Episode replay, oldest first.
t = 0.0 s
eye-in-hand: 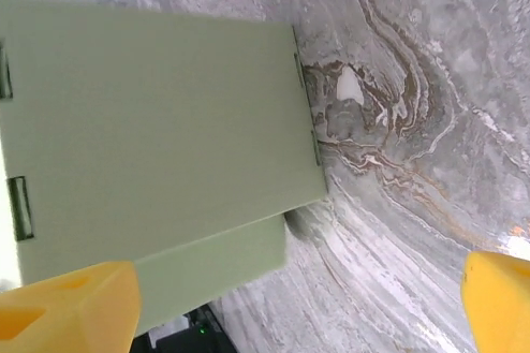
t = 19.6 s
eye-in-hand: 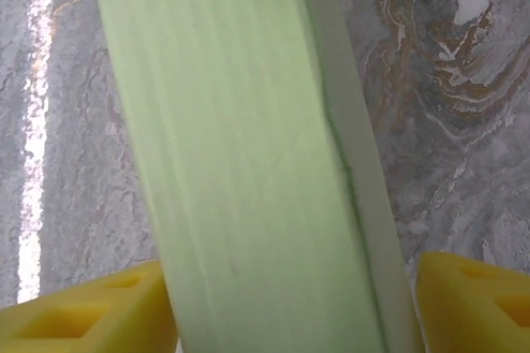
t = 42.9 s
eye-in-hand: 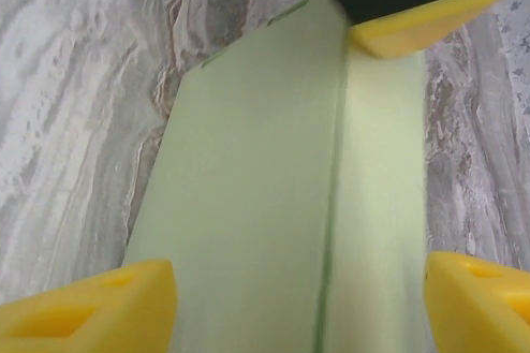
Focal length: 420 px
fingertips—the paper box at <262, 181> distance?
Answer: around 3.2 cm
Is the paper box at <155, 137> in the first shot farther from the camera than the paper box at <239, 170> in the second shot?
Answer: yes
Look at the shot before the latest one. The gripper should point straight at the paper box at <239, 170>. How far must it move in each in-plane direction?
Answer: 1.0 cm left, 3.4 cm up
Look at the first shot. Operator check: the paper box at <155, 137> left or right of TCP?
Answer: left
